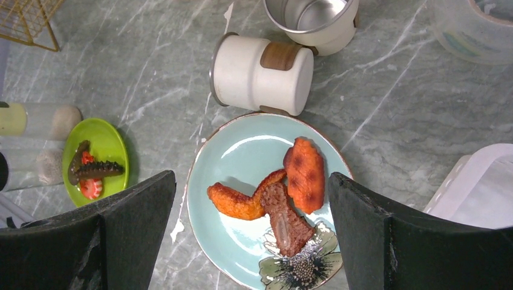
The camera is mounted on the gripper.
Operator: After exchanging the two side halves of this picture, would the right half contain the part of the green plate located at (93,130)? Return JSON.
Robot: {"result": "yes"}
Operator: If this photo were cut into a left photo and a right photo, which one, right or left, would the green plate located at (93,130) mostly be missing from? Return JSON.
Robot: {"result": "right"}
